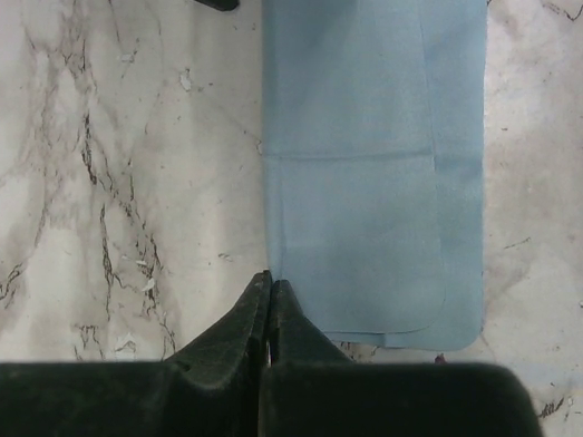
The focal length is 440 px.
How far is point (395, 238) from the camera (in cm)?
14.7
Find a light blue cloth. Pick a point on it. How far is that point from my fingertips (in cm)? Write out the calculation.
Where the fingertips would meet: at (274, 290), depth ≈ 14.9 cm
Light blue cloth: at (373, 54), depth ≈ 15.0 cm
Forward = object depth - fingertip depth = 15.0 - 14.9 = 0.1 cm
Right of the fingertips ≈ 3.4 cm
Down from the fingertips ≈ -8.1 cm
Distance = √(forward² + right² + down²) = √(0.1² + 3.4² + (-8.1)²) = 8.8 cm
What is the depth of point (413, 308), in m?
0.14
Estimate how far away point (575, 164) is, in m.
0.13
